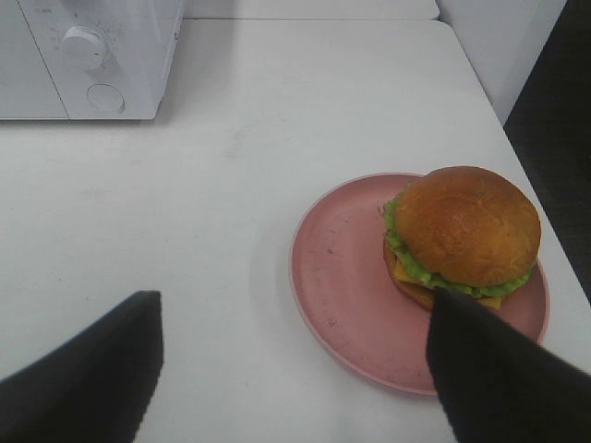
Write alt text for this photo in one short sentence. A burger sits on the right side of a pink plate on a white surface, with dark gripper fingers in the foreground.
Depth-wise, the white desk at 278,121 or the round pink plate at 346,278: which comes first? The round pink plate
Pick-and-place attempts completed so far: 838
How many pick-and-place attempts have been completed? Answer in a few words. 838 attempts
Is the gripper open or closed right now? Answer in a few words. It is open.
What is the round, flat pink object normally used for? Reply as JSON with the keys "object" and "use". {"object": "plate", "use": "holding or serving food"}
